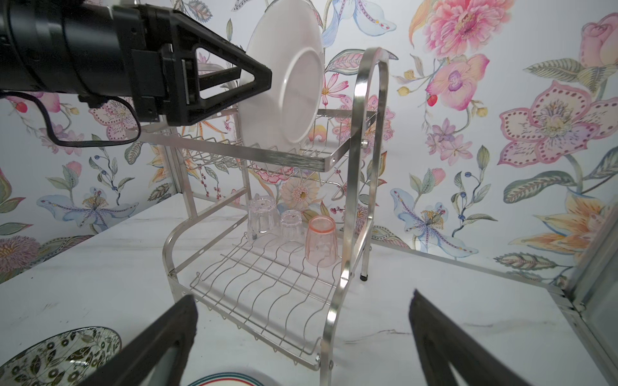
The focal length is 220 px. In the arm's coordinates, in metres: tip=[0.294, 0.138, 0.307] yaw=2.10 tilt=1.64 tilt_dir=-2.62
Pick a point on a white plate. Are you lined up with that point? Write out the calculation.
White plate: pixel (277, 114)
Spot straight below the gripper: below the image
Error right in the image ≈ -0.021 m
Error up in the image ≈ 0.182 m
Image right, in the arm's axes = (cos(yaw), sin(yaw)) = (cos(2.10), sin(2.10)) = (-0.505, 0.863)
Image up, in the arm's axes = (-sin(yaw), cos(yaw)) = (-0.863, -0.505)
Move = error right × image right + error up × image up = -0.021 × (-0.505, 0.863) + 0.182 × (-0.863, -0.505) = (-0.146, -0.110) m
Target = tip + move = (0.294, 0.138) + (-0.146, -0.110) = (0.148, 0.028) m
Distance to move = √((-0.146)² + (-0.110)²) = 0.183 m
Lined up (within 0.02 m)? 0.183 ≥ 0.02, so no
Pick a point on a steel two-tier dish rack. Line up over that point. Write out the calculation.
Steel two-tier dish rack: pixel (280, 296)
Spot straight below the gripper: below the image
Error right in the image ≈ -0.042 m
Error up in the image ≈ 0.260 m
Image right, in the arm's axes = (cos(yaw), sin(yaw)) = (cos(2.10), sin(2.10)) = (-0.505, 0.863)
Image up, in the arm's axes = (-sin(yaw), cos(yaw)) = (-0.863, -0.505)
Move = error right × image right + error up × image up = -0.042 × (-0.505, 0.863) + 0.260 × (-0.863, -0.505) = (-0.203, -0.168) m
Target = tip + move = (0.294, 0.138) + (-0.203, -0.168) = (0.091, -0.030) m
Distance to move = √((-0.203)² + (-0.168)²) = 0.264 m
Lined up before moving (within 0.02 m)? 0.264 ≥ 0.02, so no
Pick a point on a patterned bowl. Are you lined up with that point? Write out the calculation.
Patterned bowl: pixel (69, 355)
Spot straight below the gripper: below the image
Error right in the image ≈ -0.314 m
Error up in the image ≈ 0.122 m
Image right, in the arm's axes = (cos(yaw), sin(yaw)) = (cos(2.10), sin(2.10)) = (-0.505, 0.863)
Image up, in the arm's axes = (-sin(yaw), cos(yaw)) = (-0.863, -0.505)
Move = error right × image right + error up × image up = -0.314 × (-0.505, 0.863) + 0.122 × (-0.863, -0.505) = (0.053, -0.333) m
Target = tip + move = (0.294, 0.138) + (0.053, -0.333) = (0.347, -0.195) m
Distance to move = √(0.053² + (-0.333)²) = 0.337 m
Lined up (within 0.02 m)? 0.337 ≥ 0.02, so no
